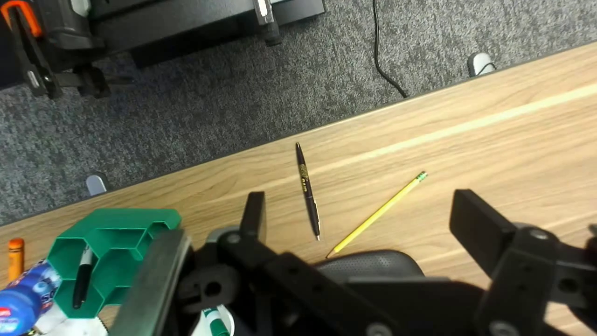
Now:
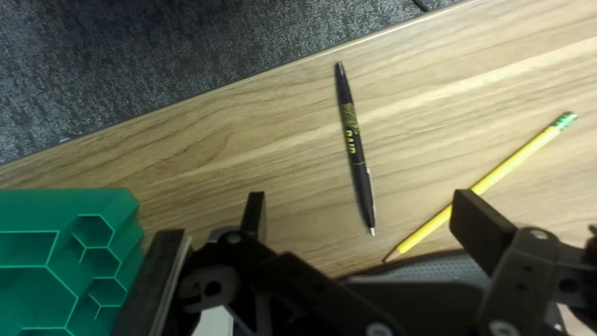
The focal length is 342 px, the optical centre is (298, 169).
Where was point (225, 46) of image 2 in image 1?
[232, 103]
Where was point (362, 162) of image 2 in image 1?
[311, 196]
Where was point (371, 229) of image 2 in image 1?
[317, 237]
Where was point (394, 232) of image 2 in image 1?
[331, 239]
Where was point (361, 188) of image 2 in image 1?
[311, 212]
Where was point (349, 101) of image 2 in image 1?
[303, 162]
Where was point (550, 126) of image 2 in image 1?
[415, 178]
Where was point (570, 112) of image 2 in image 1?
[424, 171]
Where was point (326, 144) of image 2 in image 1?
[291, 186]
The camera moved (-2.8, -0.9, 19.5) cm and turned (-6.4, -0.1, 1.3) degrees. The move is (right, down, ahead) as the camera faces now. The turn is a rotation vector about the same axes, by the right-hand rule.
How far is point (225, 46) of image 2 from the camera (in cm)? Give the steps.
In image 1: (232, 103)
Lens distortion: small
With the camera's turn undone = (232, 103) rotated by (6.4, 0.1, -1.3) degrees = (229, 64)
Parallax in y = 64 − 46 = 18 px
Pixels from centre = 64 − 169 = -105 px
Depth = (focal length × move down − pixels from centre × move ahead) / parallax = (342 × (-0.9) − (-105) × 19.5) / 18 = (-307.8 − (-2047.5)) / 18 = 1739.7 / 18 = 96.7 cm
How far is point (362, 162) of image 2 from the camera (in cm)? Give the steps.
In image 1: (311, 196)
Lens distortion: small
With the camera's turn undone = (311, 196) rotated by (6.4, 0.1, -1.3) degrees = (312, 157)
Parallax in x = 312 − 362 = -50 px
Pixels from centre = 312 − 298 = 14 px
Depth = (focal length × move right − pixels from centre × move ahead) / parallax = (342 × (-2.8) − 14 × 19.5) / (-50) = (-957.6 − 273) / (-50) = -1230.6 / (-50) = 24.6 cm
